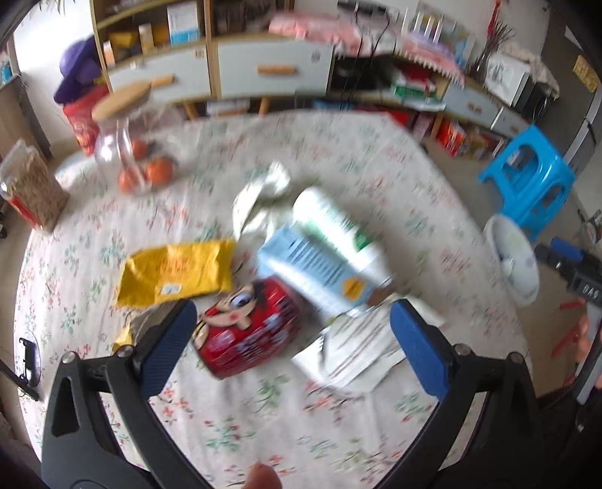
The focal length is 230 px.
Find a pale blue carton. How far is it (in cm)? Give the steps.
Location: (316, 263)
Edge pixels: (264, 243), (366, 303)
Size in pixels = √((366 - 264)² + (303 - 243)²) = 118 px
Physical size ≈ 9.0 cm
Depth = focal length × physical size / size in pixels = 230 × 9.0 / 118 = 17.5 cm
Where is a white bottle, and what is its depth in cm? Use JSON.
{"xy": [338, 229], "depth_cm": 19.5}
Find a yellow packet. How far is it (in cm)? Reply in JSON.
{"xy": [176, 271], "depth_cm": 20.2}
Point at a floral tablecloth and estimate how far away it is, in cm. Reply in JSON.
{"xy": [233, 421], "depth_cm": 14.3}
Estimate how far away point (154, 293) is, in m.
0.189
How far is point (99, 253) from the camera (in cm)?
20.8
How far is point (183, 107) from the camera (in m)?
0.676
